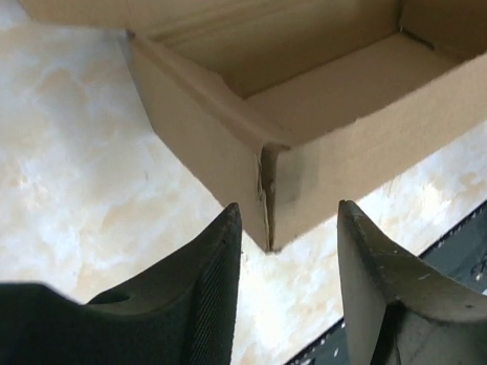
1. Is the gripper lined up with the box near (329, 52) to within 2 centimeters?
no
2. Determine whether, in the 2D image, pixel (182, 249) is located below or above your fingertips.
Pixel (182, 249) appears below the fingertips in the 2D image.
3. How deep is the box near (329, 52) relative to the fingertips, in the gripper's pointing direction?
Estimated 141 millimeters.
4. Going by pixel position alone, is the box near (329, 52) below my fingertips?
No.
